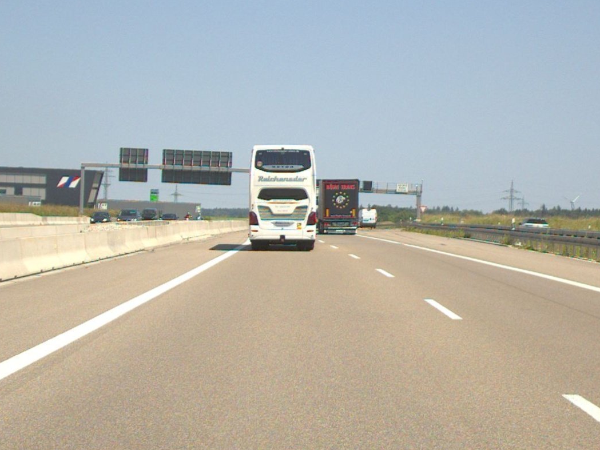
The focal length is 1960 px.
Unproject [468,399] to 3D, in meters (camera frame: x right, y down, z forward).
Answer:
(1.34, 1.38, 15.56)

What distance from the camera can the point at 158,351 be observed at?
2049 centimetres

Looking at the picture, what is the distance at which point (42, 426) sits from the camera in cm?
1350

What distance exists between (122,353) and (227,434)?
7338 millimetres

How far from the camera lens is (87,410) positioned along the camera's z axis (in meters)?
14.5

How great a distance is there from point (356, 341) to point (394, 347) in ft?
4.42

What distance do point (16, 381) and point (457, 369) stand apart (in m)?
4.32

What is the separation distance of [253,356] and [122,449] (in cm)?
742

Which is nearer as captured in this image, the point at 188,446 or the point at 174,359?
the point at 188,446

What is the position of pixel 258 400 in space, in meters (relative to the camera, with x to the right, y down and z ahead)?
(-0.33, 1.37, 15.39)

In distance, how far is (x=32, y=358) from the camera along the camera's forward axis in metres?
19.2

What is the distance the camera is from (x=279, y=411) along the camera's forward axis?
1448 centimetres

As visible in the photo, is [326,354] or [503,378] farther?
[326,354]

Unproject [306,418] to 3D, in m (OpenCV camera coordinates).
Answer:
(0.05, 1.39, 14.13)

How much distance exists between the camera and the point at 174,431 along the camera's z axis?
43.5ft

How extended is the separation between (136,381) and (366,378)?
6.75ft

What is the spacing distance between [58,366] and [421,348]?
450cm

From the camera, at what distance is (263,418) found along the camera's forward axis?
46.0 ft

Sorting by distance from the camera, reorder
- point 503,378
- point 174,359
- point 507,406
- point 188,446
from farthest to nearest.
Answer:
point 174,359
point 503,378
point 507,406
point 188,446

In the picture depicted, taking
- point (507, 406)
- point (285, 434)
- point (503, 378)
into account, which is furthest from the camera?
point (503, 378)

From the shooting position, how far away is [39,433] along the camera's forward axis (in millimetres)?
13219

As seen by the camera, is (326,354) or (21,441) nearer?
(21,441)

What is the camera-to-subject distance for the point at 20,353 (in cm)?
2005
